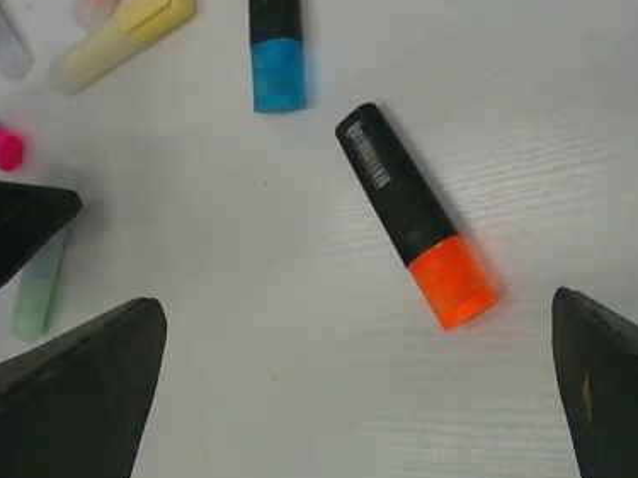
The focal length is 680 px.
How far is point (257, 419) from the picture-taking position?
1.164 ft

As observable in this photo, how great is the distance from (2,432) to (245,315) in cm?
26.6

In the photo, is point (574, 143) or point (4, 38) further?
point (4, 38)

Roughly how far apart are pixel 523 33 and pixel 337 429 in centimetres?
19.9

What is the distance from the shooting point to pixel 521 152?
266mm

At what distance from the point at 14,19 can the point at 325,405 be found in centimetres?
33.3

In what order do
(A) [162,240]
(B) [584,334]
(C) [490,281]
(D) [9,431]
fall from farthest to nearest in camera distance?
1. (A) [162,240]
2. (C) [490,281]
3. (B) [584,334]
4. (D) [9,431]

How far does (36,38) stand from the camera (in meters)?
0.45

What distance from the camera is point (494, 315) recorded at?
0.28m

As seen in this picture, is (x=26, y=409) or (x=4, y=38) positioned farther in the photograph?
(x=4, y=38)

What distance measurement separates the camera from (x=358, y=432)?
0.32 metres

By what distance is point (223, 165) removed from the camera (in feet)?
1.18

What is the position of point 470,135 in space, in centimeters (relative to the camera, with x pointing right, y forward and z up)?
(6.4, 27.8, 4.4)

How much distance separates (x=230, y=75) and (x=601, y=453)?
286 mm

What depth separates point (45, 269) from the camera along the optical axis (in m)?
0.44

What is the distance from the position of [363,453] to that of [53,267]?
0.24 m

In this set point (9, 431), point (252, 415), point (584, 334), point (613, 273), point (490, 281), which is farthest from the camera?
point (252, 415)

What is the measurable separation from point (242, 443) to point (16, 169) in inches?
9.71

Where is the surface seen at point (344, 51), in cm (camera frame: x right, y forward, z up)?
(1.2, 31.3, 8.7)

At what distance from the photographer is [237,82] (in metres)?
0.35

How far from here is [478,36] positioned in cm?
27.4

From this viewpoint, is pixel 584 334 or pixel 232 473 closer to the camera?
pixel 584 334

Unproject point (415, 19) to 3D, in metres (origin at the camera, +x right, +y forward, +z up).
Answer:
(0.043, 0.290, 0.096)
